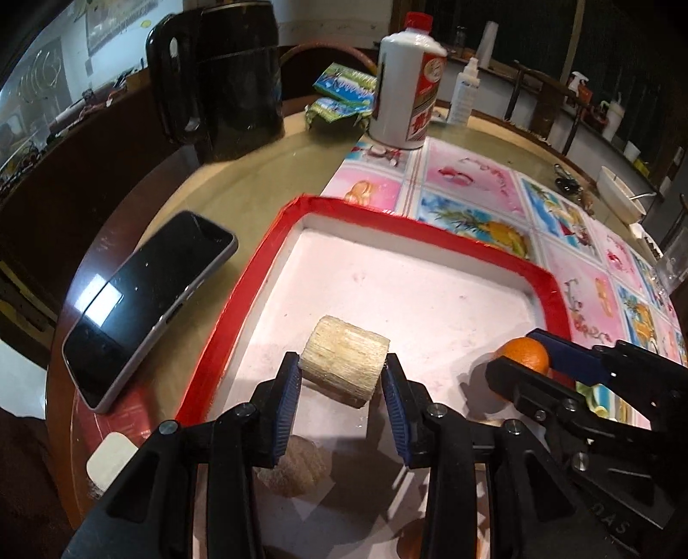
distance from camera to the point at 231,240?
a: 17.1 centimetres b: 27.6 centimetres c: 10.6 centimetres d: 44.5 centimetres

a

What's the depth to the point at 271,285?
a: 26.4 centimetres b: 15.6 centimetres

b

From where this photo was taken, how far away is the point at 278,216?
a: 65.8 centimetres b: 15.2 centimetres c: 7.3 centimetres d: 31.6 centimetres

b

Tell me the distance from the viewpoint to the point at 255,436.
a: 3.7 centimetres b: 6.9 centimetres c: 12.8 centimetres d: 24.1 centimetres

b

